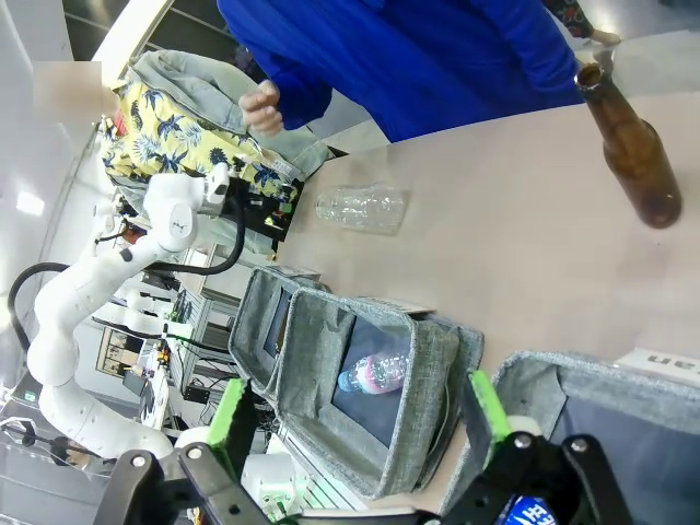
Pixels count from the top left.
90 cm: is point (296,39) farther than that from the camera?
no
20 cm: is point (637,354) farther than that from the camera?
yes
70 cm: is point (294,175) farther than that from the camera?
yes
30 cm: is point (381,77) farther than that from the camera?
yes
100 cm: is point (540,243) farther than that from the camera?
no
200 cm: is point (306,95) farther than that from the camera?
no
